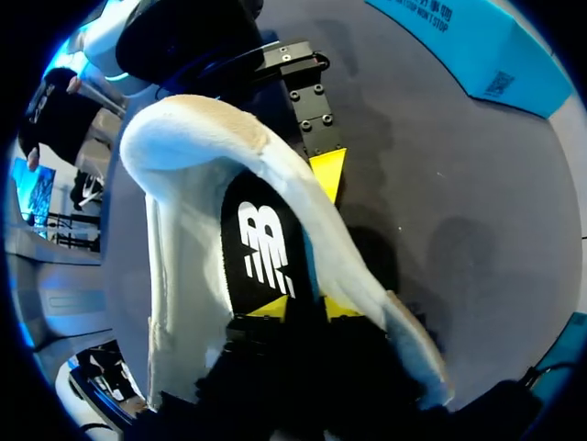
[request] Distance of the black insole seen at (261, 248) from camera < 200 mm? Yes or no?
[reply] yes
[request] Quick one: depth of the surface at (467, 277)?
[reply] Its depth is about 113 mm.
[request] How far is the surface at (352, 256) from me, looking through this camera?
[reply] The camera is 78 mm from the surface at (352, 256).
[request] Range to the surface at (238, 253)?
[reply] 109 mm.
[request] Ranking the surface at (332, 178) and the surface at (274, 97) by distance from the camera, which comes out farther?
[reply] The surface at (274, 97) is the more distant one.
